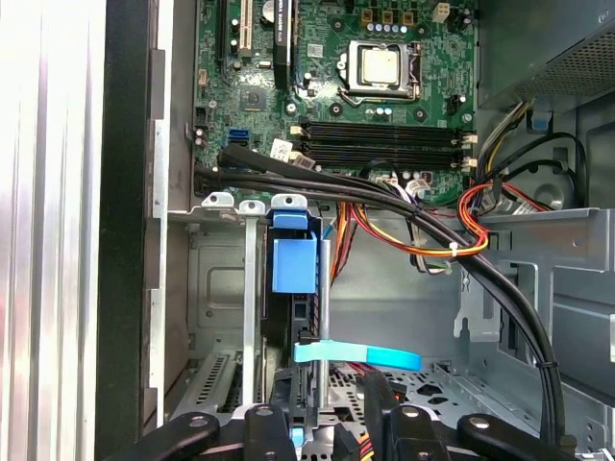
(1) Work out how far the drive cage at (231, 317) is from the camera's viewpoint.
1: 16 cm
2: 33 cm
3: 8 cm
4: 4 cm
Solution: 2
(2) Give me the difference in range between point (18, 411) and point (506, 419), the first being farther.
1: 8 cm
2: 26 cm
3: 15 cm
Solution: 1
(3) What is the distance between the drive cage at (231, 317) and point (326, 84), measured point to point?
1: 22 cm
2: 10 cm
3: 6 cm
4: 15 cm
Solution: 1
(4) Estimate how far from the lens point (258, 378) is.
1: 10 cm
2: 19 cm
Solution: 2
(5) From the camera, how far is point (594, 43)?
1: 23 cm
2: 50 cm
Solution: 1
(6) Is it the case that point (502, 219) is closer to the camera than point (326, 84)?
1: No
2: Yes
Solution: 2
(7) For this image, determine the depth of point (166, 187).
1: 17 cm
2: 24 cm
Solution: 1
(8) Compute the norm of the vector from point (594, 43) to point (258, 378).
1: 28 cm
2: 19 cm
Solution: 1
